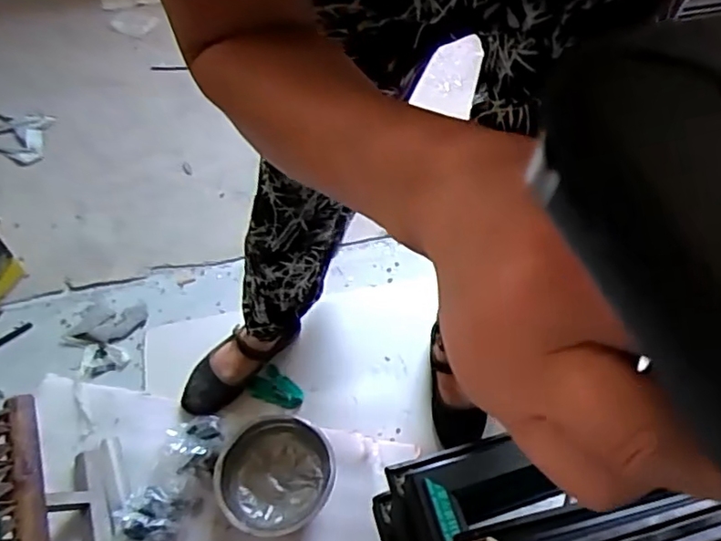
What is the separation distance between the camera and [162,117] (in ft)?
4.678

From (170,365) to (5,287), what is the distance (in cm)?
31.8

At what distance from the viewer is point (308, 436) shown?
0.992m

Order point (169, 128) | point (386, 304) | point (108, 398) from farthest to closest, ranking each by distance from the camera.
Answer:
point (169, 128) > point (386, 304) > point (108, 398)

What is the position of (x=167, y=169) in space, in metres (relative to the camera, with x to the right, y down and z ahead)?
(-0.419, -0.220, 1.338)

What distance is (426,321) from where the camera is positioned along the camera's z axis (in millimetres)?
1201

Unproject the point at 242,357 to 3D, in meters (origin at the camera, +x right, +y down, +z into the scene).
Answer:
(-0.205, 0.150, 1.064)

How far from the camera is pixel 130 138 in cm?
136.2

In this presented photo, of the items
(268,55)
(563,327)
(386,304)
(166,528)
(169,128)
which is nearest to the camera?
(563,327)

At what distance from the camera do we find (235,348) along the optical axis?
1.071 metres

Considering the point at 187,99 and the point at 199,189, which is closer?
the point at 199,189

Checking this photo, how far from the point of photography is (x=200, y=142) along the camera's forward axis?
139.9cm

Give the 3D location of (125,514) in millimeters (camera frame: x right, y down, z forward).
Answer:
(-352, 367, 932)

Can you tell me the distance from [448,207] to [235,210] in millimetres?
1164

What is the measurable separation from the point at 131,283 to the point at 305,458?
48.6 cm

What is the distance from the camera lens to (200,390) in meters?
1.053

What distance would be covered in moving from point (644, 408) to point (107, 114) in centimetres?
145.4

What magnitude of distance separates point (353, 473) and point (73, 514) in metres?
0.426

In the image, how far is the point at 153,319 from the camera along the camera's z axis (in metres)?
1.158

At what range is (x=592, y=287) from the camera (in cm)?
15.3

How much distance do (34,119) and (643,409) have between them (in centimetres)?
149.0

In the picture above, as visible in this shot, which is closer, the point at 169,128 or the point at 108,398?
the point at 108,398
